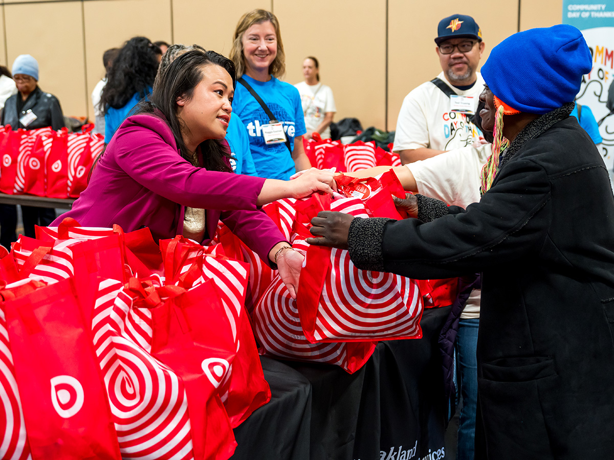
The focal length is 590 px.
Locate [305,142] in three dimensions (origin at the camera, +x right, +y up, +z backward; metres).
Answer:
(-0.01, 0.59, -3.96)

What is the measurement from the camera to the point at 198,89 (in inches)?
62.4

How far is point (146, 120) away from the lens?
1497mm

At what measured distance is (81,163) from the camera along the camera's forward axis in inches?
146

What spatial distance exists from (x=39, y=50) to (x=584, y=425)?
33.2 feet

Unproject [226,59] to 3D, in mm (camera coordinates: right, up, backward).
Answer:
(-231, 489, -1687)

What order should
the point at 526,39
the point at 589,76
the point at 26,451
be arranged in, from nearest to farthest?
1. the point at 26,451
2. the point at 526,39
3. the point at 589,76

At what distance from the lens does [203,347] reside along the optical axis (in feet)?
3.62

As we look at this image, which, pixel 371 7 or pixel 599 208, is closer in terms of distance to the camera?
pixel 599 208

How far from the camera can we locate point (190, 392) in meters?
1.02

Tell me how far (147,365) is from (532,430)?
81 centimetres

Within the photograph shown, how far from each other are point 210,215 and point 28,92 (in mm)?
4359

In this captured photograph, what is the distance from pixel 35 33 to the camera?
9391mm

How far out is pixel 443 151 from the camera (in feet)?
9.70

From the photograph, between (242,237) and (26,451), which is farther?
(242,237)

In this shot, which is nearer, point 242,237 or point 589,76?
point 242,237

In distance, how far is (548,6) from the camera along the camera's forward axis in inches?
256

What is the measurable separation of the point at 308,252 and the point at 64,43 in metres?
9.32

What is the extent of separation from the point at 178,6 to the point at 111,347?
822cm

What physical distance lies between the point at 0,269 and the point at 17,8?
979 cm

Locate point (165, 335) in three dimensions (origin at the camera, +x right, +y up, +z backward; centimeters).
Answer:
(-26, -20, -109)

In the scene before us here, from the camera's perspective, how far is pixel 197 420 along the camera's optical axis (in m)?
1.02

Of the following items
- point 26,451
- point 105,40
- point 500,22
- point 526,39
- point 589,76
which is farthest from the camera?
point 105,40
